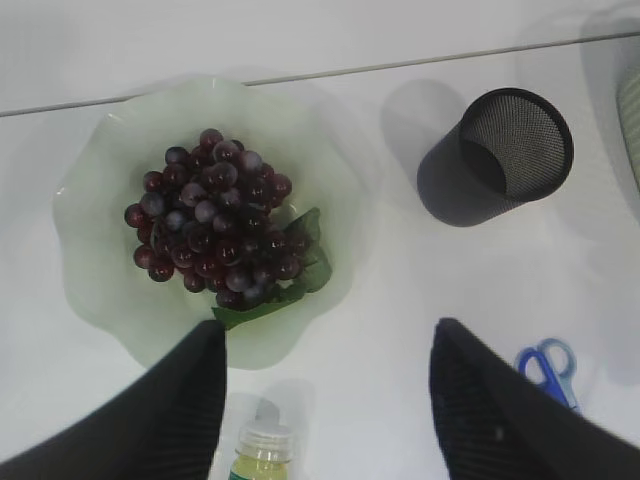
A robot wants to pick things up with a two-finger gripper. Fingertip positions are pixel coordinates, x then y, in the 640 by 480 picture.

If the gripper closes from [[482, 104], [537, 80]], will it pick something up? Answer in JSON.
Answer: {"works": false, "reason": "finger_hits_object"}

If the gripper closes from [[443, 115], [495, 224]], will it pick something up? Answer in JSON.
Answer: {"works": true}

